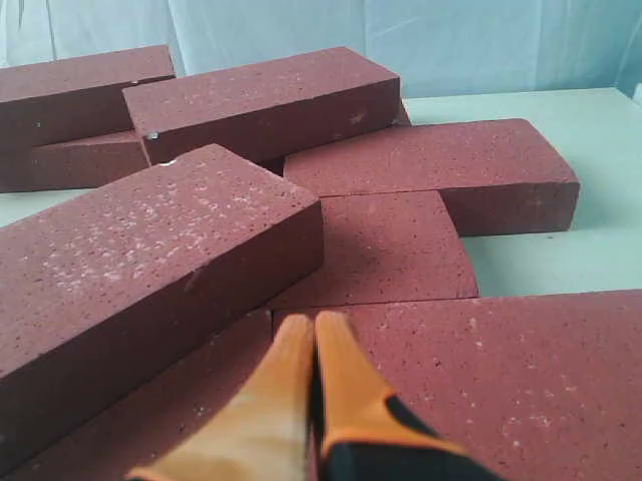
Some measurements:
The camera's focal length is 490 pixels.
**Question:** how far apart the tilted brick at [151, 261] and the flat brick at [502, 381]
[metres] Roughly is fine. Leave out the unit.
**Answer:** 0.19

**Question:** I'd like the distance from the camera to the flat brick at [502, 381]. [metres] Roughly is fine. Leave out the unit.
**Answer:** 0.24

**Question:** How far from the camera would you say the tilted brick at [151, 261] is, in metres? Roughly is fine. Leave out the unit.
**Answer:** 0.26

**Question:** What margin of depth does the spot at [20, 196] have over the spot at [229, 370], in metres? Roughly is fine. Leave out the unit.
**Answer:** 0.25

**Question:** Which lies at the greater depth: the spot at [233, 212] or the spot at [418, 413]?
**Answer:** spot at [233, 212]

